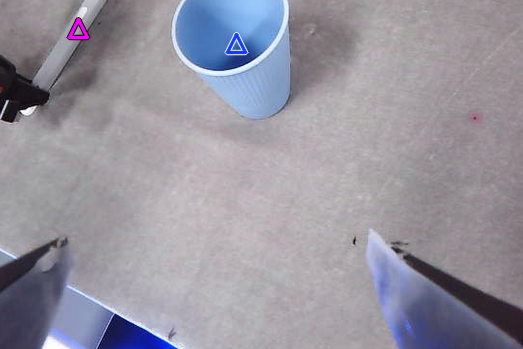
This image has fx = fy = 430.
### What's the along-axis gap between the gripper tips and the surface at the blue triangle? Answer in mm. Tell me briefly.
268 millimeters ahead.

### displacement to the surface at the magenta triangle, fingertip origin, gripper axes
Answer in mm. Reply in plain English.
154 millimeters to the left, 42 millimeters up and 367 millimeters forward to reach the surface at the magenta triangle.

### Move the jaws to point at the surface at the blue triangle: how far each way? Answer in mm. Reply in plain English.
11 millimeters to the right and 36 millimeters up in the gripper frame.

